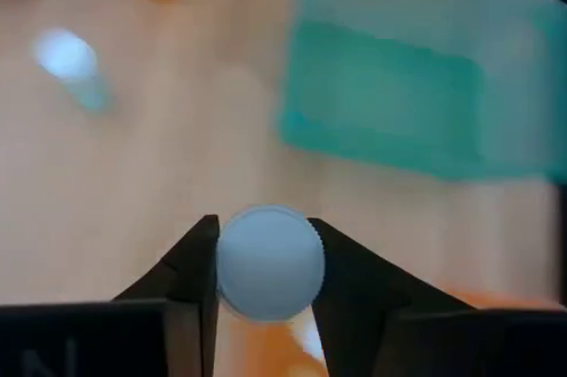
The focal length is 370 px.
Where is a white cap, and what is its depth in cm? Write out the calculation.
Pixel: (269, 243)
Edges: (270, 206), (270, 320)
Span in the image = 320 - 206 = 114 px
True span ~ 2.7 cm
Depth = focal length * true span / span in the image = 370 * 2.7 / 114 = 8.8 cm
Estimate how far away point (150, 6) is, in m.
0.293
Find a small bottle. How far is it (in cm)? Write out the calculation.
Pixel: (65, 57)
Edges: (61, 83), (93, 52)
Span in the image = sqrt((93 - 61)**2 + (83 - 52)**2) = 45 px
True span ~ 2.6 cm
Depth = focal length * true span / span in the image = 370 * 2.6 / 45 = 21.4 cm
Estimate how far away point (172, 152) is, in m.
0.268
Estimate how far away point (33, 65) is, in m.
0.270
